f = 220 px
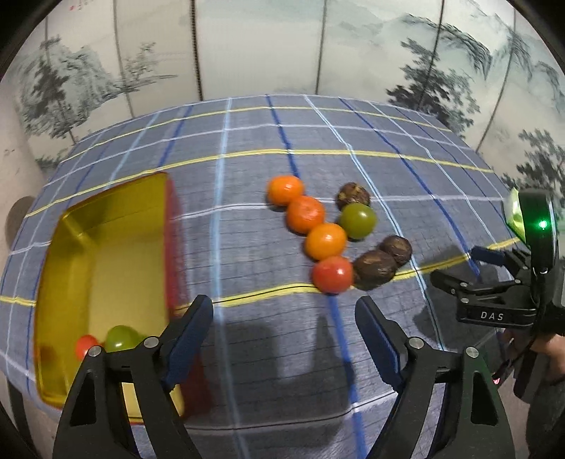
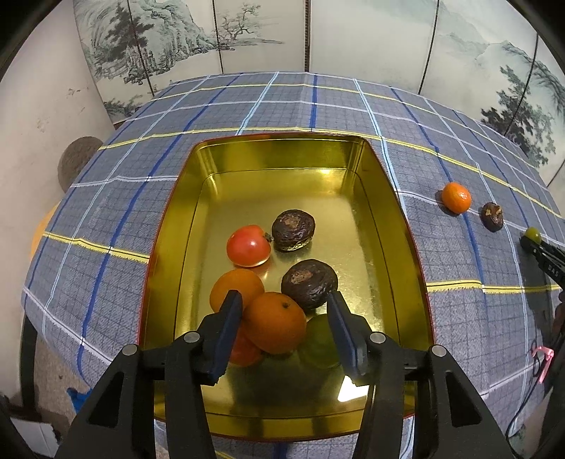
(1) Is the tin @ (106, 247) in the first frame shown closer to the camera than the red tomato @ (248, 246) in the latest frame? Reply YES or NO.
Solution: NO.
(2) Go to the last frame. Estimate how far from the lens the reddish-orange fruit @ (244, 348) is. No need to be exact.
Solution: 5 inches.
